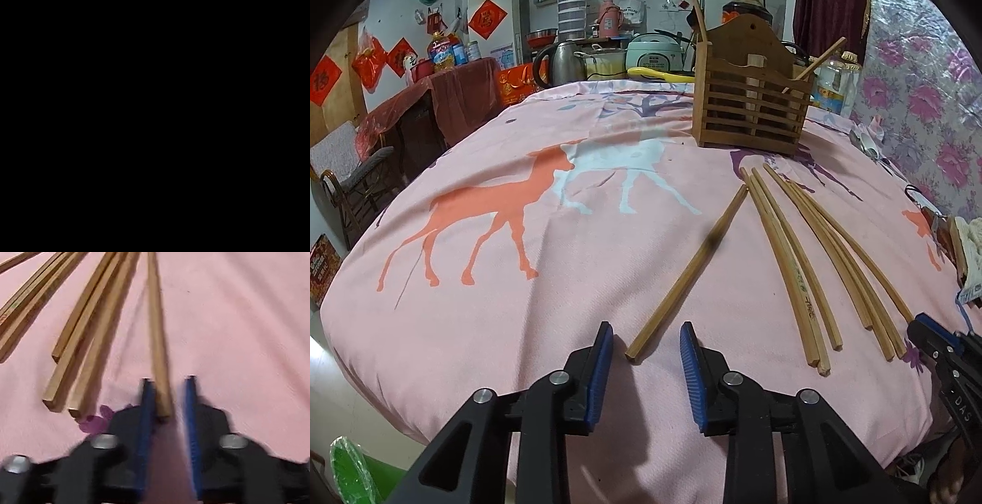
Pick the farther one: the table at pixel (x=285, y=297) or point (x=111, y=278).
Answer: point (x=111, y=278)
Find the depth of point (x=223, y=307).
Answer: 16.2 cm
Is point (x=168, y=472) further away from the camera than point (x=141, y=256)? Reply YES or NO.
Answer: NO
